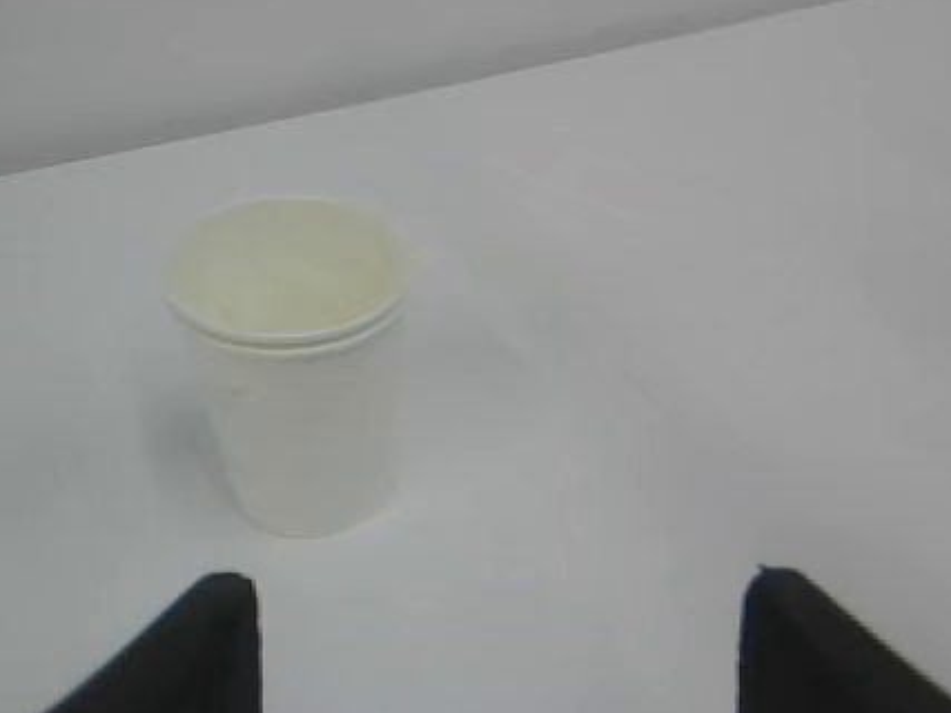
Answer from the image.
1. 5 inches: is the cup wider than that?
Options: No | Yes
No
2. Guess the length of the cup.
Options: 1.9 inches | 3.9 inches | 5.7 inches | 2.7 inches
3.9 inches
